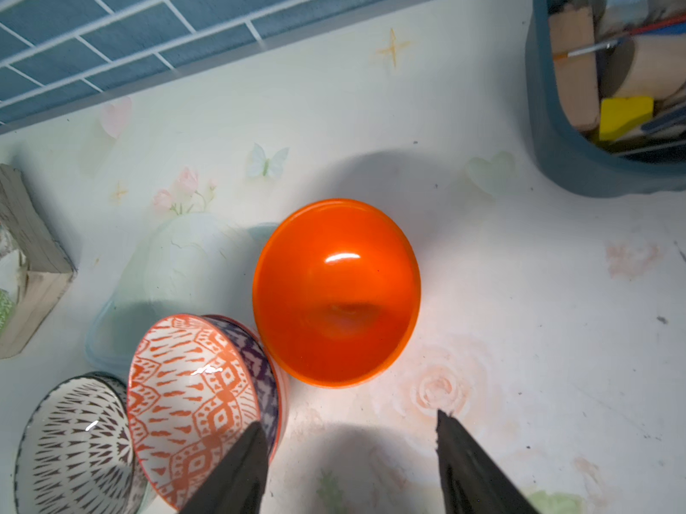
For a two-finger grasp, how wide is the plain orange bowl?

4 in

